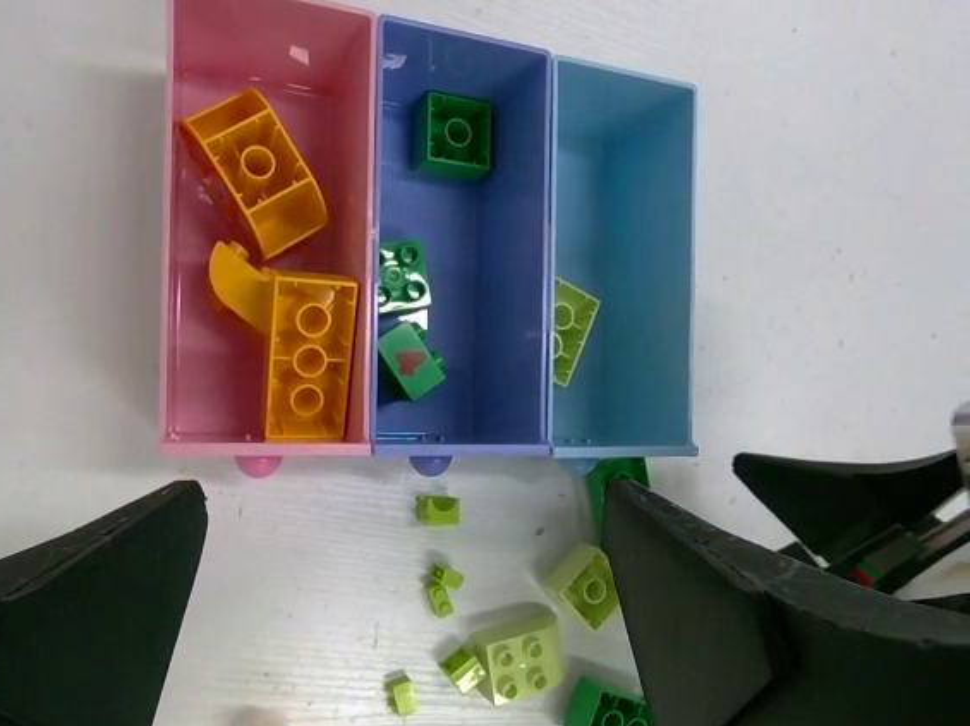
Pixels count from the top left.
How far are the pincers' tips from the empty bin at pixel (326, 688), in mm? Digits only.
Not in the image.
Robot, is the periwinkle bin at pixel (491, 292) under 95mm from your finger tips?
No.
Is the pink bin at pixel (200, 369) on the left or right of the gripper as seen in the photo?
left
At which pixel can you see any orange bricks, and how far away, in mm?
(256, 165), 268mm
